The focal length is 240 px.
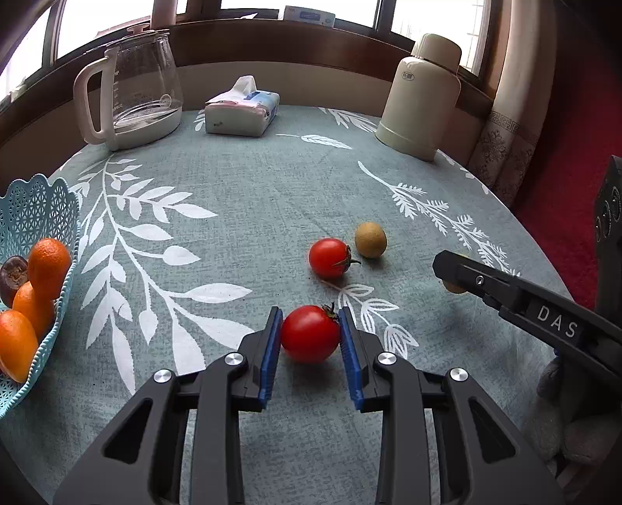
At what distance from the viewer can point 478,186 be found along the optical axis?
1.132ft

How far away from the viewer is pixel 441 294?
0.556 feet

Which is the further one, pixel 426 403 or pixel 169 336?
pixel 169 336

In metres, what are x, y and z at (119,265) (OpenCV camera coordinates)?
(-0.142, 0.008, 0.138)

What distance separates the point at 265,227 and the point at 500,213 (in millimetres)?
371

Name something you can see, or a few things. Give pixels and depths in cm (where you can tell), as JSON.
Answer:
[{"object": "small brown fruit", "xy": [370, 245], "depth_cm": 17.3}, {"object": "dark fruit", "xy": [13, 275]}, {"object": "basket", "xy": [43, 202]}, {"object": "tomato", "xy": [310, 333], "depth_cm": 10.4}, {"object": "worktop", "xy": [241, 218], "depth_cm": 19.2}]

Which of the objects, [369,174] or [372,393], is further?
[369,174]

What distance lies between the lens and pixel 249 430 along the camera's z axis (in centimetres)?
9.1

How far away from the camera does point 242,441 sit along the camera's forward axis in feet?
0.28

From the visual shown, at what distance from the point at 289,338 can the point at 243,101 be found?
0.33m

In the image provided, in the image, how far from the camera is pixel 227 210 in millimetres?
195

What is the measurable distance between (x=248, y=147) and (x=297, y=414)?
0.29 m

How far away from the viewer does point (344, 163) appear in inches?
11.02

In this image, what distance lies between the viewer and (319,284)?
161 millimetres

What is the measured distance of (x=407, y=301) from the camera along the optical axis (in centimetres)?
16.0

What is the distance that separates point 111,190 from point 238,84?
0.29 m

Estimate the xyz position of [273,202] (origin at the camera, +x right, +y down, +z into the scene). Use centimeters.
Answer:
(-3.2, -4.8, 21.1)

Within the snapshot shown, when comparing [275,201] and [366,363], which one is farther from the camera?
[275,201]
